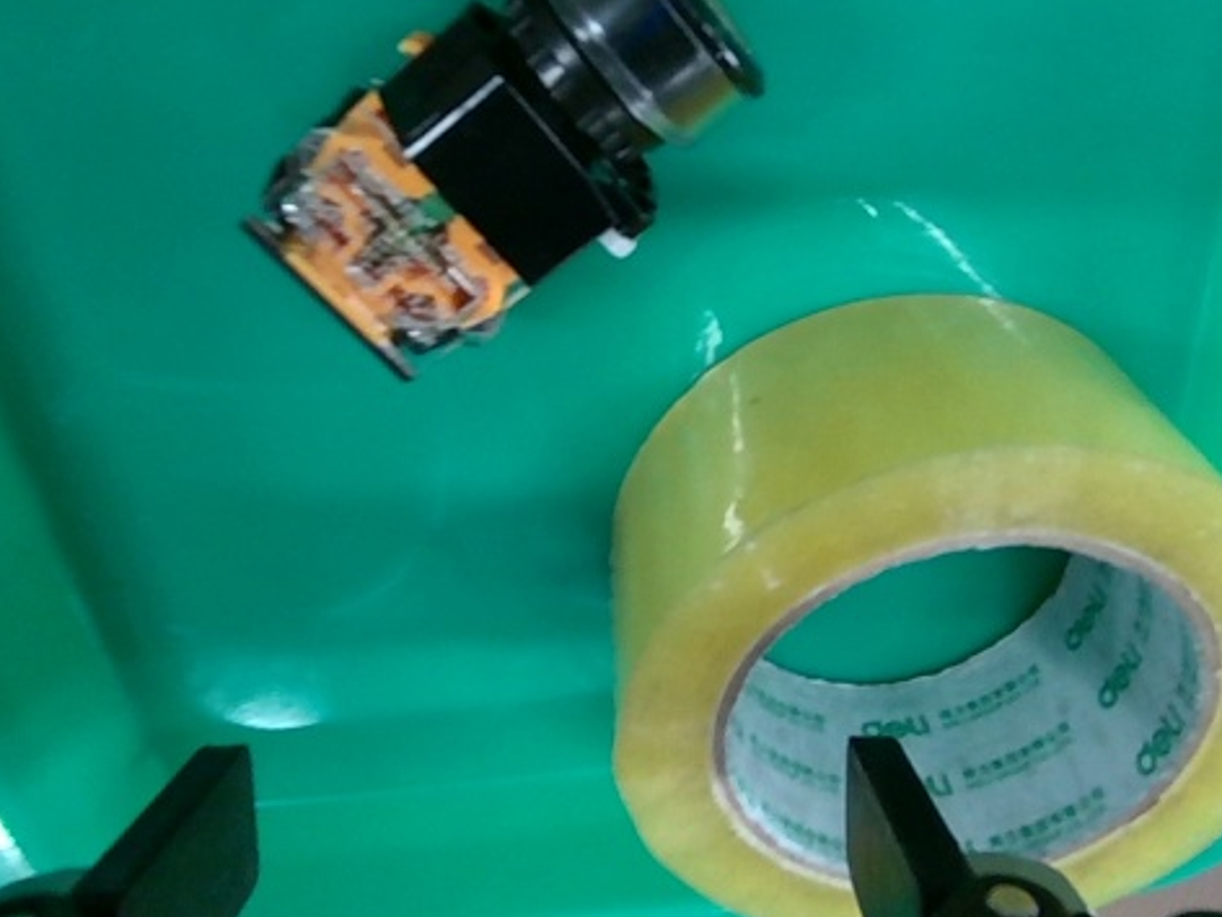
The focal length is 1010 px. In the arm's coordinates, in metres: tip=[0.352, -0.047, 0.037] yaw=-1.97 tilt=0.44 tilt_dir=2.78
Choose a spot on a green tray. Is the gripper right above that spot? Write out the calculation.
Green tray: pixel (1091, 9)
Where the gripper would land: (562, 591)
Offset right in the image ≈ 0.083 m
Offset up in the image ≈ 0.109 m
Image right, in the arm's axes = (cos(yaw), sin(yaw)) = (cos(-1.97), sin(-1.97)) = (-0.389, -0.921)
Image up, in the arm's axes = (-sin(yaw), cos(yaw)) = (0.921, -0.389)
Move = offset right * image right + offset up * image up = 0.083 * (-0.389, -0.921) + 0.109 * (0.921, -0.389) = (0.068, -0.119) m
Target = tip + move = (0.352, -0.047) + (0.068, -0.119) = (0.420, -0.166) m
Distance to move = sqrt(0.068^2 + (-0.119)^2) = 0.137 m
Lined up (within 0.02 m)? 0.137 >= 0.02, so no
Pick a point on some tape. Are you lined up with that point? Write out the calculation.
Tape: pixel (884, 436)
Where the gripper would land: (562, 591)
Offset right in the image ≈ 0.050 m
Offset up in the image ≈ 0.056 m
Image right, in the arm's axes = (cos(yaw), sin(yaw)) = (cos(-1.97), sin(-1.97)) = (-0.389, -0.921)
Image up, in the arm's axes = (-sin(yaw), cos(yaw)) = (0.921, -0.389)
Move = offset right * image right + offset up * image up = 0.050 * (-0.389, -0.921) + 0.056 * (0.921, -0.389) = (0.032, -0.068) m
Target = tip + move = (0.352, -0.047) + (0.032, -0.068) = (0.384, -0.115) m
Distance to move = sqrt(0.032^2 + (-0.068)^2) = 0.075 m
Lined up (within 0.02 m)? 0.075 >= 0.02, so no
